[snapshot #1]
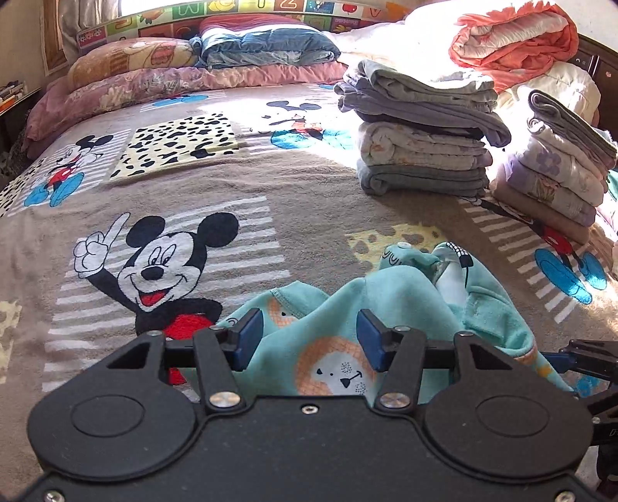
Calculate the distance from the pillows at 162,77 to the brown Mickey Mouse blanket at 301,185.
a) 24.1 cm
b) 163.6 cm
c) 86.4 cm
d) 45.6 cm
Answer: c) 86.4 cm
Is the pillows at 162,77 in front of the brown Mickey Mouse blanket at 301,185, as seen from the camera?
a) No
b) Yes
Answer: a) No
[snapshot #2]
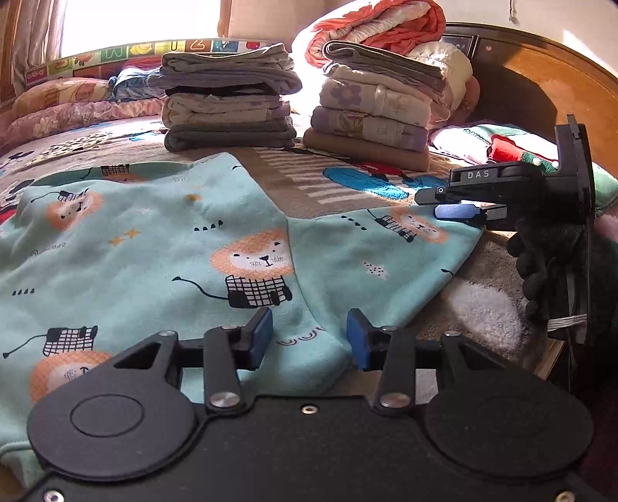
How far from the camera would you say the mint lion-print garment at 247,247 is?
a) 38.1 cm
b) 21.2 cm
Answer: b) 21.2 cm
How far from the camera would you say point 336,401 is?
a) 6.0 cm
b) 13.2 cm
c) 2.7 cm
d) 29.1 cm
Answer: a) 6.0 cm
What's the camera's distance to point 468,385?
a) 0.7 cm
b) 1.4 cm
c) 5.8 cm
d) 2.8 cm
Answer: c) 5.8 cm
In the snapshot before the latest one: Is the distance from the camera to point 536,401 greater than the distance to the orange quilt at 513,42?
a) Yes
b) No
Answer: b) No
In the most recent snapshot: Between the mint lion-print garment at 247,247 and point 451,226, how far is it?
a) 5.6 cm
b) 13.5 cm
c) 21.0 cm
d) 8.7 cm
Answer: c) 21.0 cm
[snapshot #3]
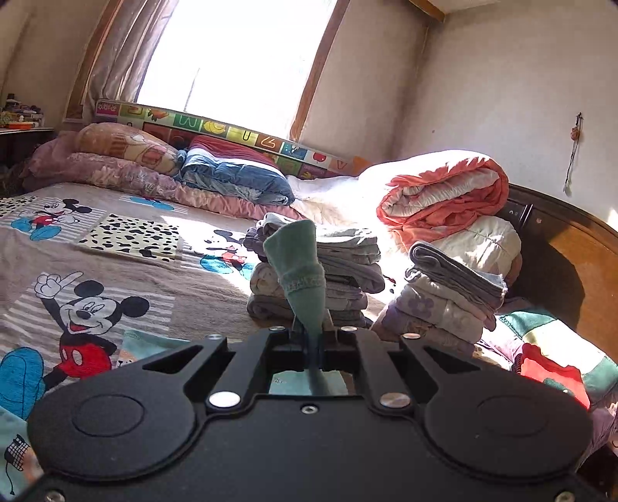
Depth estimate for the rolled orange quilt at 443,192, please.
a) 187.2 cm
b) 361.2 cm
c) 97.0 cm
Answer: c) 97.0 cm
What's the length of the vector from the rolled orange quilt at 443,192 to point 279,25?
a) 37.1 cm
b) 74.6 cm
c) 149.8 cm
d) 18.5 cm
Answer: c) 149.8 cm
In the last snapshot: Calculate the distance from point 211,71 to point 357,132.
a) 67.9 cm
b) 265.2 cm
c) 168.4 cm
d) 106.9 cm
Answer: d) 106.9 cm
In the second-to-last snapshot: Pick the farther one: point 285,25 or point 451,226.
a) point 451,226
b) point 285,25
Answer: b) point 285,25
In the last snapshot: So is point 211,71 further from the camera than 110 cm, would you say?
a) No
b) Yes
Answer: b) Yes
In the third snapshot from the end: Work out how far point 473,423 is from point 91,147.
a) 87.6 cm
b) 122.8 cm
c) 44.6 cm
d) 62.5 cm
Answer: a) 87.6 cm
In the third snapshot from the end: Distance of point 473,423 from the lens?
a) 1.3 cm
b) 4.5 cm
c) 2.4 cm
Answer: b) 4.5 cm
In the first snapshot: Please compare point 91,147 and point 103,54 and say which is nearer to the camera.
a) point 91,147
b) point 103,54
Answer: a) point 91,147
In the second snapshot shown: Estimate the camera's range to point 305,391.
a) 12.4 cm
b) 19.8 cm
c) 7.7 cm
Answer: a) 12.4 cm
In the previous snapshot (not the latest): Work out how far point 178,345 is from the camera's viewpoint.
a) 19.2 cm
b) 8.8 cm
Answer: b) 8.8 cm
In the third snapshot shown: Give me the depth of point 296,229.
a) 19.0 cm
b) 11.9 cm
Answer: b) 11.9 cm
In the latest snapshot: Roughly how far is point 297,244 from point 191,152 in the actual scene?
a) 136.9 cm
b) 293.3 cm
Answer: a) 136.9 cm
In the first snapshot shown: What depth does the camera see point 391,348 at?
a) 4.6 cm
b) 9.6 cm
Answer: b) 9.6 cm
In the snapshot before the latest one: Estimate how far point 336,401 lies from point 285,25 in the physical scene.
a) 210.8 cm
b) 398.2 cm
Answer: a) 210.8 cm
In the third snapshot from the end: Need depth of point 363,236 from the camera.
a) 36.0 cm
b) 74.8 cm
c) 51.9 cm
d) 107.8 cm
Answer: a) 36.0 cm
